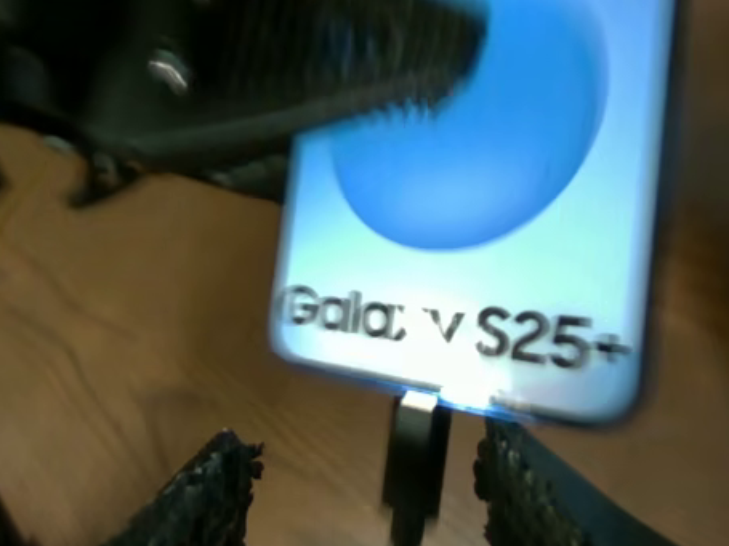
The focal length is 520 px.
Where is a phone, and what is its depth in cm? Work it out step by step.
Pixel: (463, 289)
Edge pixels: (290, 177), (657, 211)
Apparent size = √((657 - 290)² + (211 - 177)²) = 369 px
Actual size ≈ 7.3 cm
Distance = focal length × actual size / apparent size = 520 × 7.3 / 369 = 10.3 cm
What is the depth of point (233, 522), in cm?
8.3
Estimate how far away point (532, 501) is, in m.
0.07
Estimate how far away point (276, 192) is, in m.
0.15
